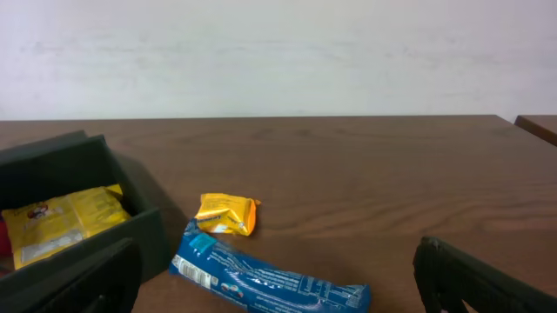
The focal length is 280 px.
To reach the dark box at <66, 164>, which is stationary, would the blue packet at <265, 289> move closer to the camera or farther from the camera?
=> Farther.
Would the yellow packet at <224, 216> have to move left to line up with the gripper? Answer yes or no.
=> No.
i want the blue packet at <265, 289> where the yellow packet at <224, 216> is. how far left/right, up/down and forward/back in camera terms?
=> Left by 1.9 in / up by 1.5 in / forward by 3.4 in.
vertically in the picture, does the dark box at <66, 164> go down or up to reach the yellow packet at <224, 216>?
=> Down.
The dark box at <66, 164> is fixed in place; which horizontal direction should the yellow packet at <224, 216> be shifted to reach it?
=> Left.
